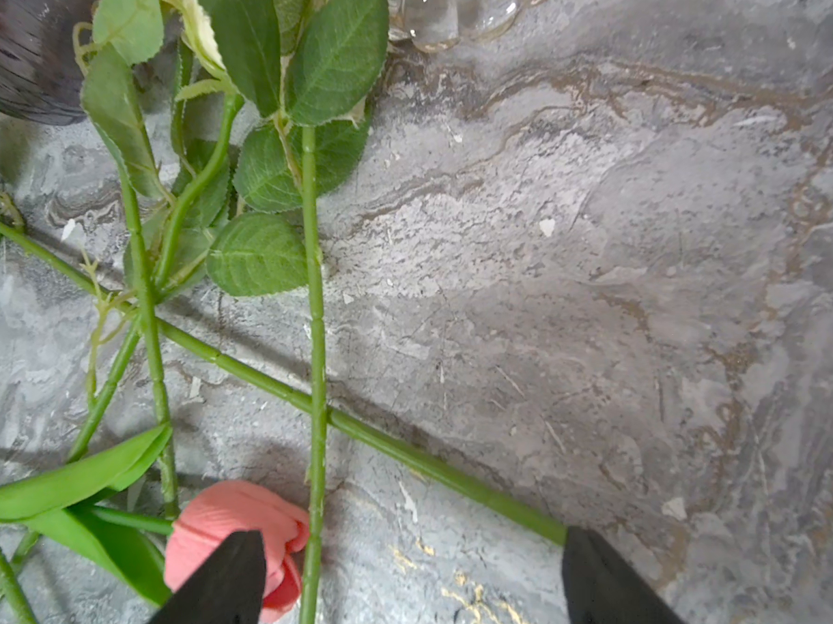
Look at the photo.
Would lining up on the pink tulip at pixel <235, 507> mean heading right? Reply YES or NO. NO
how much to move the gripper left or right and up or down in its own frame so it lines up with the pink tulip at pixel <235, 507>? left by 6.1 cm / down by 3.9 cm
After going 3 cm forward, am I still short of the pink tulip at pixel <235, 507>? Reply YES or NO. YES
